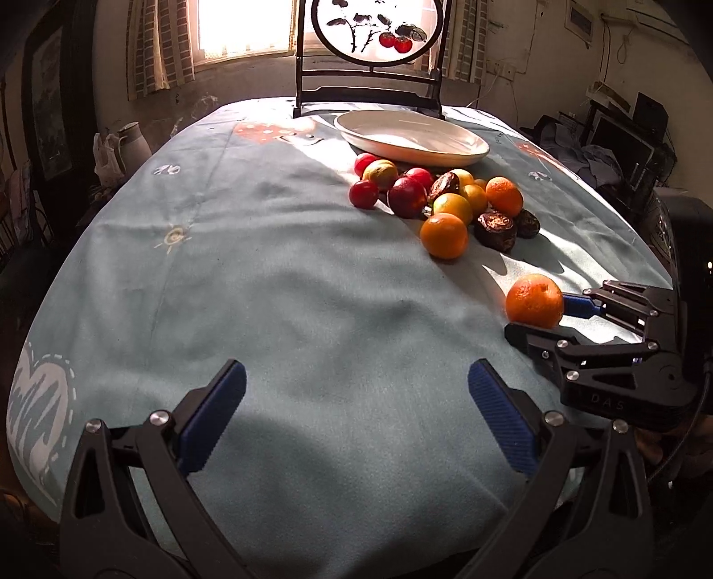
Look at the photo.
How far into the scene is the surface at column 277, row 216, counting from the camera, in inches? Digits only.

9.7

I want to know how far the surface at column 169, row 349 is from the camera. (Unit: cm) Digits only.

14.4

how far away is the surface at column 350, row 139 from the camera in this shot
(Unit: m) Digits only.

0.349

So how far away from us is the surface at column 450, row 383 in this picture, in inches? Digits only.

5.5

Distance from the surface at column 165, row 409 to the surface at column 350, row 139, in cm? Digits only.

37.3

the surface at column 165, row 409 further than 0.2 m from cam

no

